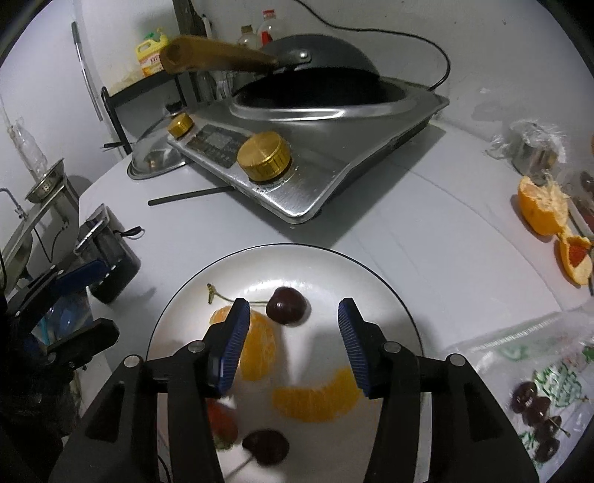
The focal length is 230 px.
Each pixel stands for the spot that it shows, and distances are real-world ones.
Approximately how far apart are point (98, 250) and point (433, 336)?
36.8 cm

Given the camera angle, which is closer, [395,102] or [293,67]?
[395,102]

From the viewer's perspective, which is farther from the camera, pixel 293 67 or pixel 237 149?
pixel 293 67

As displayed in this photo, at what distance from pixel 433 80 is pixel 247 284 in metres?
0.542

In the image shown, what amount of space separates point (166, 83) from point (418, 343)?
1.208 meters

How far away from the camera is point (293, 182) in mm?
164

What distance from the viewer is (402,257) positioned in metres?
0.192

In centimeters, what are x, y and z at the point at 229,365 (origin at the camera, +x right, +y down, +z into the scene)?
(-2.5, 4.7, 7.8)

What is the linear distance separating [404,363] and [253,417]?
11.1cm

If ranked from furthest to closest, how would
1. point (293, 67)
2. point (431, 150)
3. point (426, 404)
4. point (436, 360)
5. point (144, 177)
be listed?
point (144, 177)
point (431, 150)
point (293, 67)
point (426, 404)
point (436, 360)

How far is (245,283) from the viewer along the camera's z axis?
0.175m

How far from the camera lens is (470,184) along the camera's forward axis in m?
0.245

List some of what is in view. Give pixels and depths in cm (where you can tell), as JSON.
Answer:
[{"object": "steel induction cooker", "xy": [334, 164], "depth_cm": 16.1}, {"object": "white black-rimmed plate", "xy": [386, 282]}, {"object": "dark thin stick", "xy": [189, 195], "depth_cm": 29.5}]

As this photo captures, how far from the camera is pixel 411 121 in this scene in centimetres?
20.5

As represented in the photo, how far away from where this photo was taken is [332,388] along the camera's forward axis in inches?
4.60

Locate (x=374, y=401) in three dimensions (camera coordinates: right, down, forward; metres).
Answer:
(0.050, 0.098, 0.111)

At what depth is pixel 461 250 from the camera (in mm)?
185

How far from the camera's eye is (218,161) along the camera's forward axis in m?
0.216
